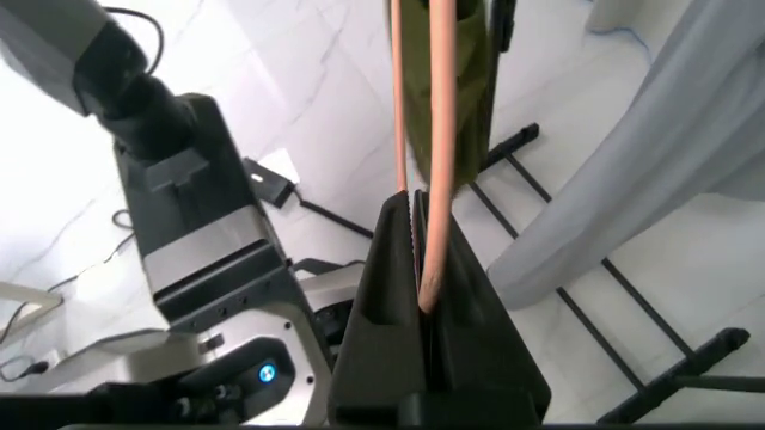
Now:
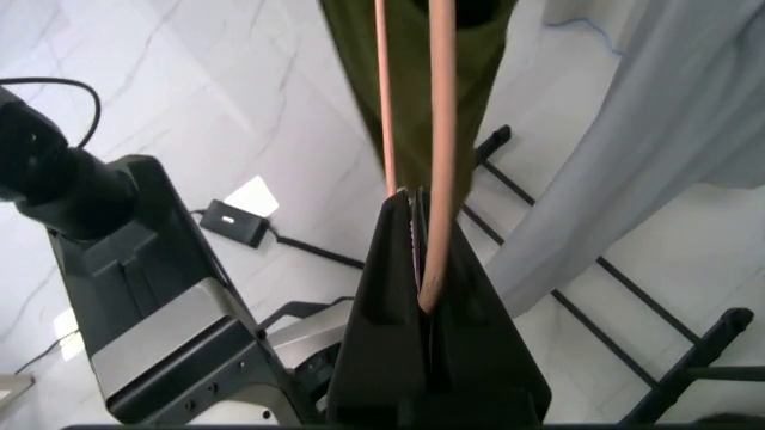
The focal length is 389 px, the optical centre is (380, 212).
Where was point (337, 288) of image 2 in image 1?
[351, 253]
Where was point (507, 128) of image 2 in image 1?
[536, 126]
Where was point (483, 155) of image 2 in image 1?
[509, 150]
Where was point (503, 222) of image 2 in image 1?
[520, 217]
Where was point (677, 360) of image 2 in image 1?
[666, 368]
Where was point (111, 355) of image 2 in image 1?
[161, 258]
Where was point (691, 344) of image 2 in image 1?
[682, 356]
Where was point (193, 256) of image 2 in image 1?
[238, 185]
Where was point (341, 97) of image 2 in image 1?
[378, 76]
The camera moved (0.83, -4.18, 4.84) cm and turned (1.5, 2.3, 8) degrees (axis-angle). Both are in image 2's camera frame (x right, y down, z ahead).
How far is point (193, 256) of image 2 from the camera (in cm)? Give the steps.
Match in image 1: (238, 185)
Lens distortion: small
With the camera's turn undone = (238, 185) rotated by (-1.5, -2.3, -8) degrees = (218, 216)
Shift in y = 216 − 256 = -40 px
Pixels from centre = 216 − 212 = 4 px
Depth = (focal length × move down − pixels from centre × move ahead) / shift = (389 × (-4.18) − 4 × 4.84) / (-40) = (-1626.02 − 19.36) / (-40) = -1645.38 / (-40) = 41.1 cm
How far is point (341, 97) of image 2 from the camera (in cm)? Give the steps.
Match in image 1: (378, 76)
Lens distortion: small
With the camera's turn undone = (378, 76) rotated by (-1.5, -2.3, -8) degrees = (344, 90)
Shift in y = 90 − 97 = -7 px, too small to triangulate
Depth ≈ 136.4 cm
